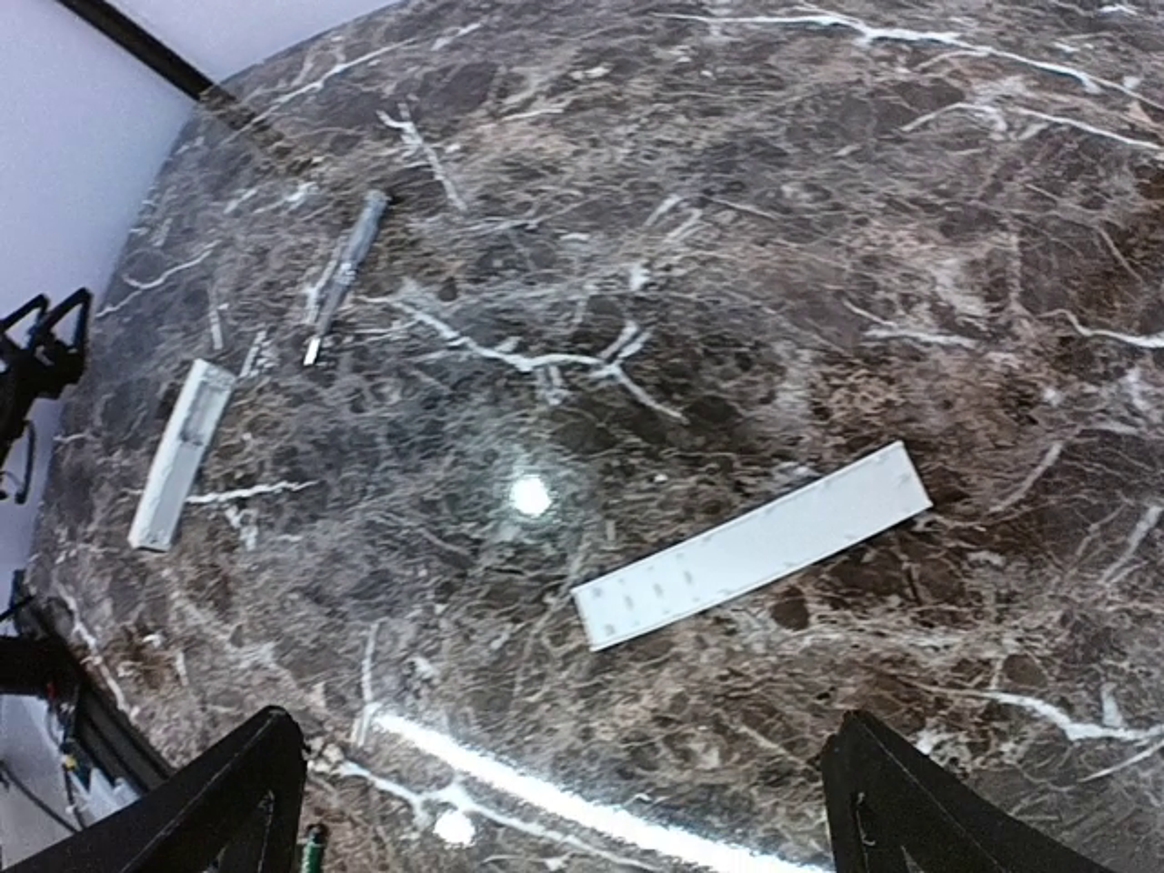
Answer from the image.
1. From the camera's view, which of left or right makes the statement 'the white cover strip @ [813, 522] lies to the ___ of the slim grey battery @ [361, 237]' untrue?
left
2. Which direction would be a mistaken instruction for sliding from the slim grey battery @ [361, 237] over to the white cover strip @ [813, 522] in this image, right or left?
left
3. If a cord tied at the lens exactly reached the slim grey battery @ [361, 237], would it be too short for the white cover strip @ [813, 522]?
no
